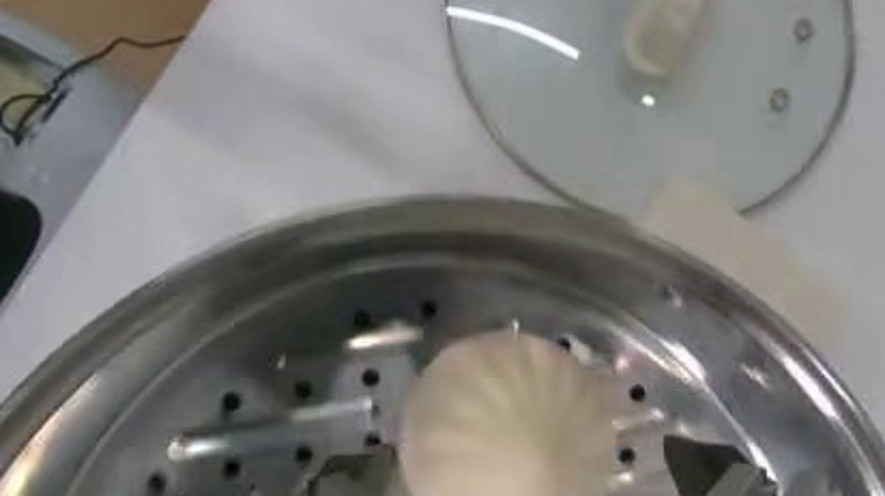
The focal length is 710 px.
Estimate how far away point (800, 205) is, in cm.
46.9
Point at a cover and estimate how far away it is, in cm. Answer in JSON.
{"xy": [647, 35], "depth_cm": 41.7}
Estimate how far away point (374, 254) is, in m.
0.225
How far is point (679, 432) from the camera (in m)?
0.279
